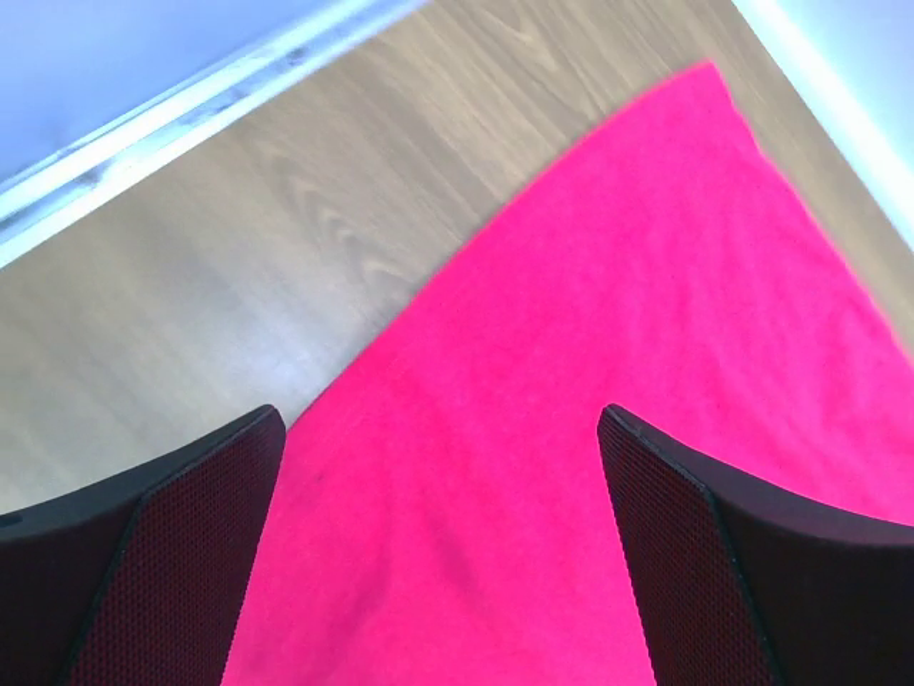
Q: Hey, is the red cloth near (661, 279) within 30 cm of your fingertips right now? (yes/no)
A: yes
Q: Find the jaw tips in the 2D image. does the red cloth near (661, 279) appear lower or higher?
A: higher
